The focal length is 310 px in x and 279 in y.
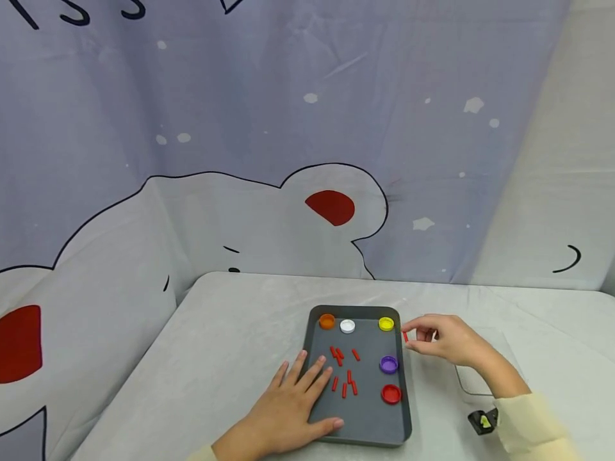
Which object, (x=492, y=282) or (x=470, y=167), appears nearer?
(x=470, y=167)

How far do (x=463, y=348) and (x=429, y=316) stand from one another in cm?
7.2

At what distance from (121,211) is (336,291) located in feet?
1.612

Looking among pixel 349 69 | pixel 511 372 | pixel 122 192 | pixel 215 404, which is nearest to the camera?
pixel 511 372

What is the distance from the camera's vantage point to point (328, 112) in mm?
549

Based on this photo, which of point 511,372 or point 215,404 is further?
point 215,404

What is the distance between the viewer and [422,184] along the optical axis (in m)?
0.613

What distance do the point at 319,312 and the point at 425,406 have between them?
27.5 centimetres

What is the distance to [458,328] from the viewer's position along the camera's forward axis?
45.6cm

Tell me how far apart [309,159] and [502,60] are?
1.171 ft

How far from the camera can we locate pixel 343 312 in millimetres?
685

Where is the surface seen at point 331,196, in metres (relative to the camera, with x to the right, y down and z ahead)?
(0.051, -0.079, 0.658)

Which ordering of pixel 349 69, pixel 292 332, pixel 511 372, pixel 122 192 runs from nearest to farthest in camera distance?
pixel 511 372
pixel 349 69
pixel 122 192
pixel 292 332

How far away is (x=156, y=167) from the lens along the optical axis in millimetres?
666

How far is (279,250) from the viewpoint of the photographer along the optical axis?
2.566ft

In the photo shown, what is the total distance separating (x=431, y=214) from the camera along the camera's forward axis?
648 mm

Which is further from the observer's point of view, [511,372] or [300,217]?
[300,217]

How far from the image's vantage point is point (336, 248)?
0.743 m

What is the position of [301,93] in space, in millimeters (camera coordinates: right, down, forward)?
(-9, -258, 536)

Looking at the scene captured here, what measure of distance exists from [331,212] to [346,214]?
34 mm

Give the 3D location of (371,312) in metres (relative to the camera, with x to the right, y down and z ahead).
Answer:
(0.141, 0.197, 0.676)

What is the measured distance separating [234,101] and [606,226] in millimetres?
782

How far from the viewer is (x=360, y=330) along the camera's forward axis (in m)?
0.653
